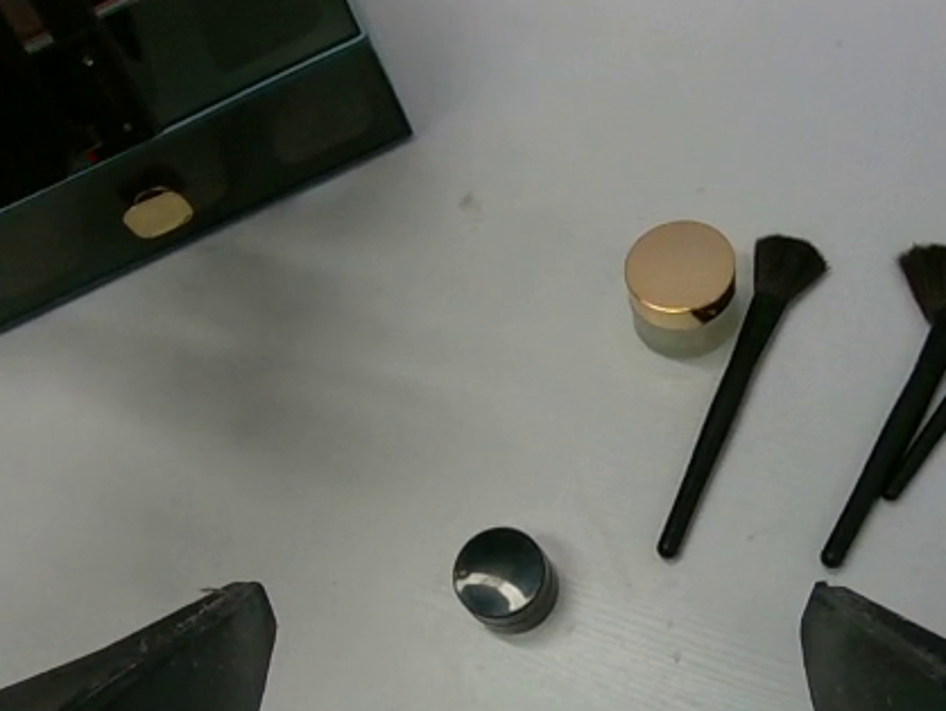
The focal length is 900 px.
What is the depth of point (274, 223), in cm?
57.9
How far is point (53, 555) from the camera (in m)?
0.517
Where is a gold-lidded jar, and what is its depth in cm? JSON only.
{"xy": [682, 286], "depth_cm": 43.9}
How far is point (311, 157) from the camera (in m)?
0.563
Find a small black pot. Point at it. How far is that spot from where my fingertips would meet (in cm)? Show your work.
Where the fingertips would meet: pixel (531, 600), depth ≈ 14.9 cm
Small black pot: pixel (503, 578), depth ≈ 41.4 cm
Ahead = object depth - fingertip depth = 41.4 - 14.9 = 26.5 cm
Right of the fingertips ≈ -1.3 cm
Down from the fingertips ≈ 2.7 cm
Straight-line distance = √(ahead² + right² + down²) = √(26.5² + (-1.3)² + 2.7²) = 26.7 cm
